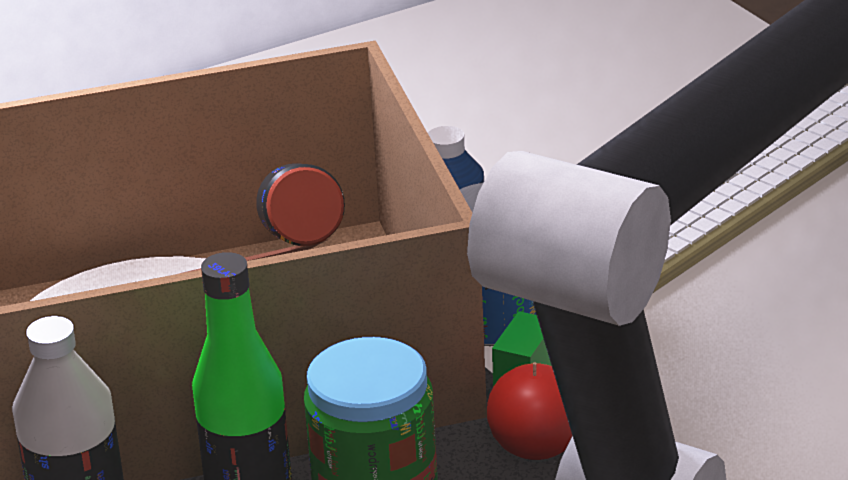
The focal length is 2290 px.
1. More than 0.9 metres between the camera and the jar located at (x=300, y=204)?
yes
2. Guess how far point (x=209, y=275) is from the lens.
1.47 metres
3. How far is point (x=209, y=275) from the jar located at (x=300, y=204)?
0.25 metres
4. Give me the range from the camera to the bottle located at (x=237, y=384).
1.50 metres
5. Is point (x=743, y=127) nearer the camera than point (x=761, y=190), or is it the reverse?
point (x=743, y=127)
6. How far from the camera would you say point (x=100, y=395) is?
1.51 metres
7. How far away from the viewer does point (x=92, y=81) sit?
2.16 metres
